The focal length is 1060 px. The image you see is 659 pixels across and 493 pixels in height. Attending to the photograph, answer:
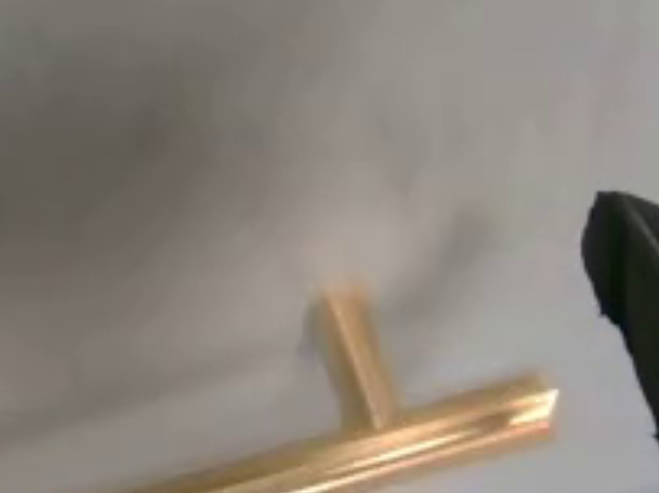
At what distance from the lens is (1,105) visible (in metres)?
0.163

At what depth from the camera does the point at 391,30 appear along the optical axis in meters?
0.178

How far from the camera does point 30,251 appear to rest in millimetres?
187

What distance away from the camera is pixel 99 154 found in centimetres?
17.7

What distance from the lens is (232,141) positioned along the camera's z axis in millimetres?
184

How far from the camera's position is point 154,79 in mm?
169

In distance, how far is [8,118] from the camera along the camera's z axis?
0.166 m

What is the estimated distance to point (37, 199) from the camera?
0.590 feet
